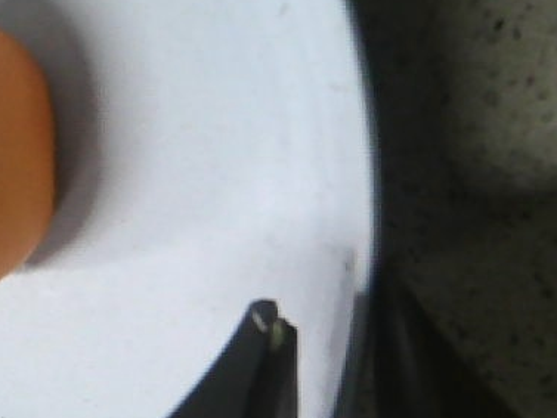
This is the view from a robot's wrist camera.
<question>Which of the surface at (361, 217) and the surface at (73, 259) is the camera farther from?</question>
<answer>the surface at (73, 259)</answer>
<question>Check which of the surface at (457, 39) and the surface at (133, 231) is farther from the camera.</question>
<answer>the surface at (133, 231)</answer>
<question>What's the depth to the surface at (197, 104)? No need to be exact.</question>
<answer>15 centimetres</answer>
<question>i need the depth for the surface at (77, 101)
No need to be exact.</question>
<answer>17 centimetres</answer>
